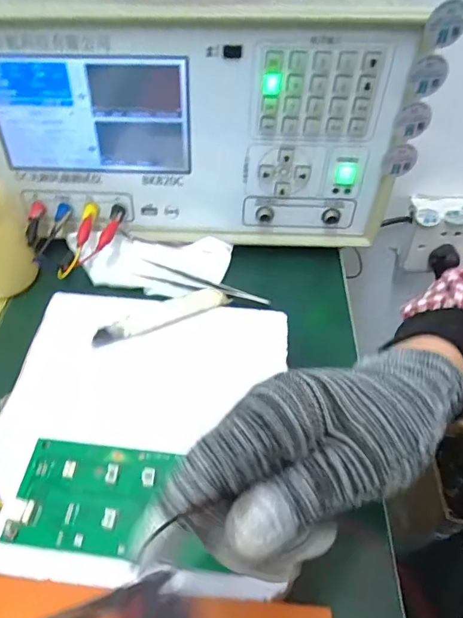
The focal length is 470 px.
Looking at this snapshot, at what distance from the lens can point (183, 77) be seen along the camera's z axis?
1.158 ft

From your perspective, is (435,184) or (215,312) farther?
(435,184)

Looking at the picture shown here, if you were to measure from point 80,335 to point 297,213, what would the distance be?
0.218 m

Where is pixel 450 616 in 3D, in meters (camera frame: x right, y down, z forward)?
(0.100, 0.141, 0.216)

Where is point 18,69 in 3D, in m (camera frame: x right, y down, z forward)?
(-0.160, -0.179, 0.350)

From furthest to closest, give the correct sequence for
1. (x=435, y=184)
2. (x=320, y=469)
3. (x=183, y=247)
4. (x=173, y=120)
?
(x=435, y=184), (x=183, y=247), (x=173, y=120), (x=320, y=469)

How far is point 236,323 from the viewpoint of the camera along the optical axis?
373 millimetres

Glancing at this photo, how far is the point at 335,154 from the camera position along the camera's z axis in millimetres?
392

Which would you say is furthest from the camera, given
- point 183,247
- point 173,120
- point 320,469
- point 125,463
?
point 183,247

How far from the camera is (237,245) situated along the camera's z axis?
443mm

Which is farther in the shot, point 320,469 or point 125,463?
point 125,463

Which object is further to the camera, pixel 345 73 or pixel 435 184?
pixel 435 184

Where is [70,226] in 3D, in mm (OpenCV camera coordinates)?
(-155, -78, 443)

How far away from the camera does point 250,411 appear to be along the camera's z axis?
0.184 metres

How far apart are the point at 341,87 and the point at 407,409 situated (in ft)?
0.844

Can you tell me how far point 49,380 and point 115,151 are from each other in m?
0.199

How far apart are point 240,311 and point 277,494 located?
0.705 ft

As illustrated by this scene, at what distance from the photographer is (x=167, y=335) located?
360mm

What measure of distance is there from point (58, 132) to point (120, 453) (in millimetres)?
265

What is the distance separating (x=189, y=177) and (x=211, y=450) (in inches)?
11.41

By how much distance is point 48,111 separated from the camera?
37.2 cm

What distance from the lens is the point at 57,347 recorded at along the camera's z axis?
1.113 feet

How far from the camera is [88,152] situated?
0.395m
